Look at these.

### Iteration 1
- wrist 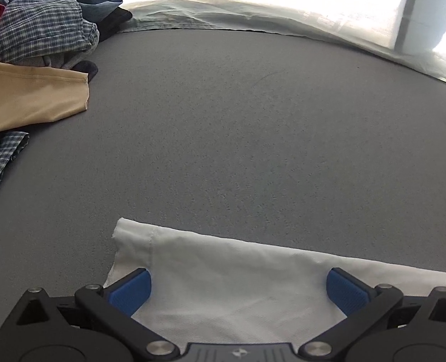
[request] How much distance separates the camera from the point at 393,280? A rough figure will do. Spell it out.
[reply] Twelve centimetres.
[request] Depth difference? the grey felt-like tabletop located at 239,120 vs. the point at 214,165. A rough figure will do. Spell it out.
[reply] Three centimetres.
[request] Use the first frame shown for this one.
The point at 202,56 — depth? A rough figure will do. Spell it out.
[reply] Thirty-four centimetres.
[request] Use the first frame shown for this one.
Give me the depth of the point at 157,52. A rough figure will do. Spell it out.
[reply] Thirty-seven centimetres.

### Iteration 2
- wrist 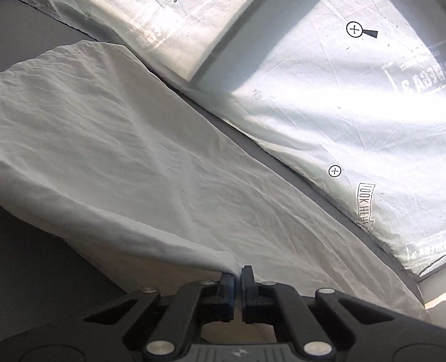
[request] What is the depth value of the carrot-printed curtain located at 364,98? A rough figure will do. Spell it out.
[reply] Forty centimetres.
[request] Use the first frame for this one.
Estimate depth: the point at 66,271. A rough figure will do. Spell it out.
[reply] Sixteen centimetres.
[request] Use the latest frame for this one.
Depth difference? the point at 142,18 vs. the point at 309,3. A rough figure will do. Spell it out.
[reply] Eight centimetres.
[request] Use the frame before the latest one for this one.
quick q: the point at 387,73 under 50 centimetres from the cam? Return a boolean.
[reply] True
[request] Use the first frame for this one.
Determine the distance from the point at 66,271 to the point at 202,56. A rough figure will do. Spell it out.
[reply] Thirty-one centimetres.
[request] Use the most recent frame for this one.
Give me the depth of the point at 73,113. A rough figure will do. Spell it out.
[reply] Twenty-three centimetres.
